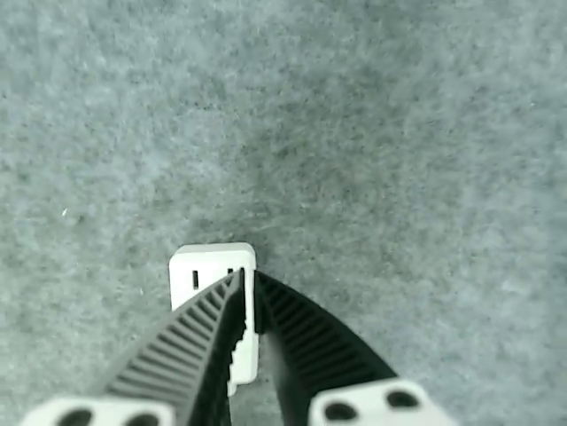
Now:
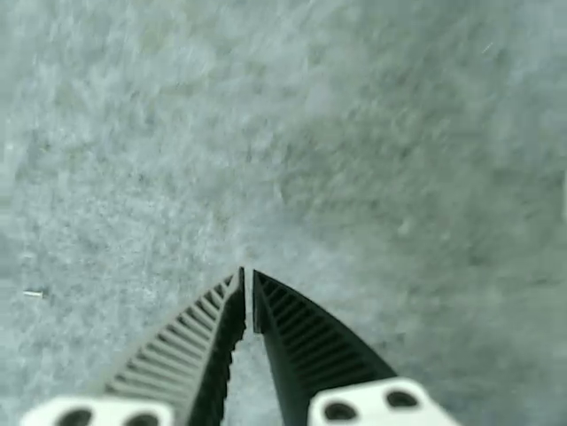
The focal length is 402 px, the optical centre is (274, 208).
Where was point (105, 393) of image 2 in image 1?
on the gripper
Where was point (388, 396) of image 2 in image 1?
on the gripper
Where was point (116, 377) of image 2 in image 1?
on the gripper
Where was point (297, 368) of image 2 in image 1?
on the gripper
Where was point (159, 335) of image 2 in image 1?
on the gripper
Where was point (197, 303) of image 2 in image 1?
on the gripper
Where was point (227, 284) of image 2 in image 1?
on the gripper
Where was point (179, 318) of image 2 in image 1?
on the gripper
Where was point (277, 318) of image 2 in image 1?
on the gripper
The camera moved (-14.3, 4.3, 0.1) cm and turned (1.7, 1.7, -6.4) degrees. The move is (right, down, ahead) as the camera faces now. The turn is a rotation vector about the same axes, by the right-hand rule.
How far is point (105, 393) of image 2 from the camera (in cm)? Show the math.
Match in image 1: it moves with the camera, so can't triangulate
Depth by eye ≈ 7.6 cm
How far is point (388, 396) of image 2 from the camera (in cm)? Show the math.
Match in image 1: it moves with the camera, so can't triangulate
Depth by eye ≈ 7.4 cm
